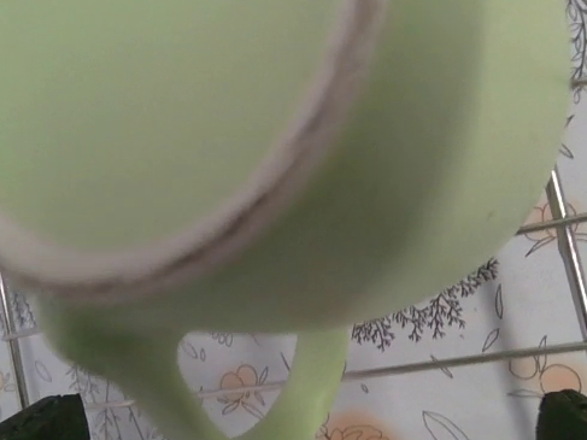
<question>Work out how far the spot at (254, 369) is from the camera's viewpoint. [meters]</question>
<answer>Roughly 0.184 m from the viewpoint.</answer>
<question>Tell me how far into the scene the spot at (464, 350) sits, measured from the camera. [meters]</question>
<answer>The camera is 0.157 m from the spot at (464, 350).</answer>
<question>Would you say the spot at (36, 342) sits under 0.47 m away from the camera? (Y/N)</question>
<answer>Y</answer>
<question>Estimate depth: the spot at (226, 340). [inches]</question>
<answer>Depth: 7.4 in.</answer>
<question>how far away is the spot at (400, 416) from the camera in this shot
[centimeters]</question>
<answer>Depth: 16.5 cm.</answer>
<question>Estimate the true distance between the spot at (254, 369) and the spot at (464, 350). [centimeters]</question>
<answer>I get 7.2 cm.</answer>
